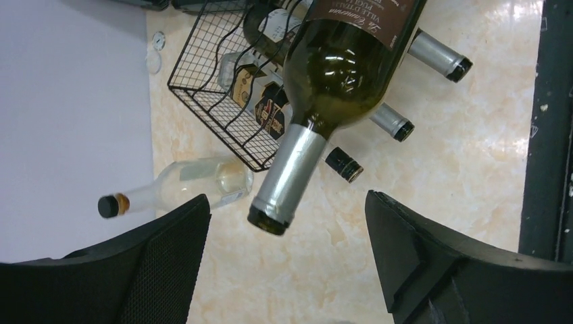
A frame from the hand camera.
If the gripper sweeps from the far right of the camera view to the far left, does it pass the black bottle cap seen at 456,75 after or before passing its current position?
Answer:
before
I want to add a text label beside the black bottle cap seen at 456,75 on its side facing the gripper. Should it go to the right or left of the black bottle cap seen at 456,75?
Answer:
left
